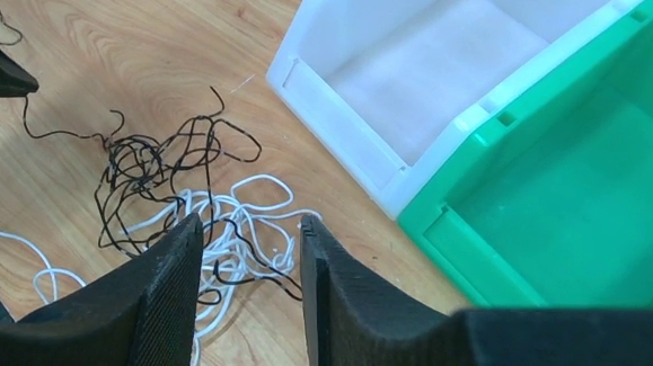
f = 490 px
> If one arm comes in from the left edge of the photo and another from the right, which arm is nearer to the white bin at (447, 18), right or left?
right
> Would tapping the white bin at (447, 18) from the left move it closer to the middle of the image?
no
